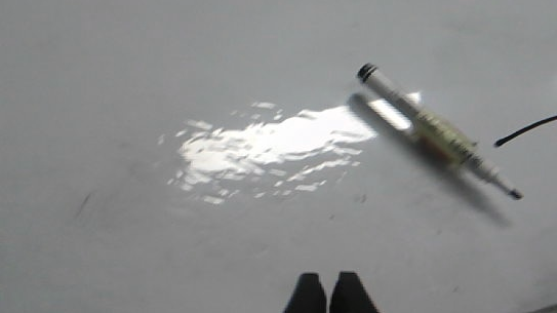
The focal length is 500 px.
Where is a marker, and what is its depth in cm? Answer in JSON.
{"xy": [442, 139], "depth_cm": 33.1}
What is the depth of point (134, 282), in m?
0.260
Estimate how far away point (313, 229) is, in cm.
29.6
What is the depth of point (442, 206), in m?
0.322
